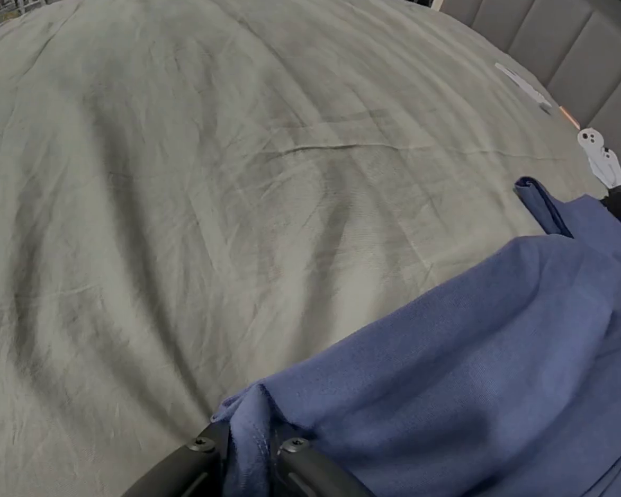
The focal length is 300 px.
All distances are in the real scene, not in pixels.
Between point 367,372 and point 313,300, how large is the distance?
3.2 cm

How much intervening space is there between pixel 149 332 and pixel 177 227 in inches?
1.71

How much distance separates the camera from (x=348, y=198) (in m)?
0.141

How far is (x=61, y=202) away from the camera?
0.102m

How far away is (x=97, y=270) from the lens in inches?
3.58

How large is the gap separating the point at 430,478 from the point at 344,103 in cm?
21.3

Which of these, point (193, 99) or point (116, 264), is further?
point (193, 99)

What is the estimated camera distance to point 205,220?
0.375 feet

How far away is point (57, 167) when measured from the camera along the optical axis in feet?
0.366

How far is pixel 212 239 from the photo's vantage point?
0.111 meters

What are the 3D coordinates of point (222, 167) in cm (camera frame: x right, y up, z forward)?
(-3.9, 3.8, 13.2)

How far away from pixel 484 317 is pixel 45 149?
0.238 metres

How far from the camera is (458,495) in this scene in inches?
3.49

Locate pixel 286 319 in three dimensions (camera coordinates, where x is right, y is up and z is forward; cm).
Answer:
(-0.8, -2.4, 10.1)

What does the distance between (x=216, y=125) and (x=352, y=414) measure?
0.150 m

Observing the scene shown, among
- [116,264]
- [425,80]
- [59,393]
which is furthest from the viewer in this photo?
[425,80]

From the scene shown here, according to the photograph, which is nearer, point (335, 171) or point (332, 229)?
point (332, 229)

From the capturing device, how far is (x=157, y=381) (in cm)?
7.8

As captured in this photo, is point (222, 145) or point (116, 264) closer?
point (116, 264)

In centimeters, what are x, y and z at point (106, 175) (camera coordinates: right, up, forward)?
(-9.1, 3.8, 11.5)

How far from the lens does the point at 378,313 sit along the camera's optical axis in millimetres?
111

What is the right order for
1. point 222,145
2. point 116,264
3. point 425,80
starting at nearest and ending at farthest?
point 116,264 → point 222,145 → point 425,80

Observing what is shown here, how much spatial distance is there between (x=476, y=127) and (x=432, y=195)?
0.479ft
